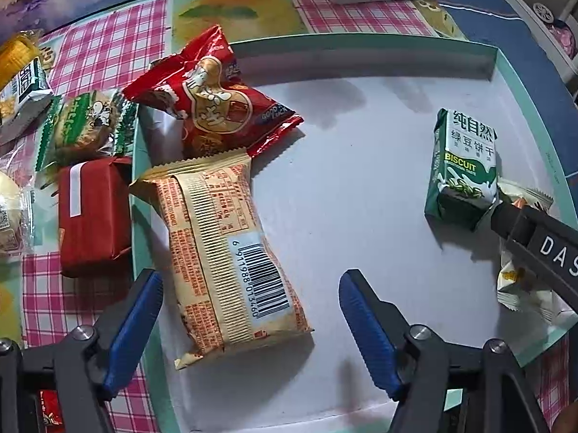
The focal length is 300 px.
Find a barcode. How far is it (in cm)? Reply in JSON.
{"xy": [259, 273], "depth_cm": 12.4}
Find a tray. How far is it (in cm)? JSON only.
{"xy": [369, 96], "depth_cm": 18.7}
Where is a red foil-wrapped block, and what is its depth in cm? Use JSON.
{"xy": [95, 231], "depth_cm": 14.5}
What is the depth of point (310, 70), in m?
0.193
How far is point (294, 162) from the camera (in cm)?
17.3
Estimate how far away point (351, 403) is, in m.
0.125
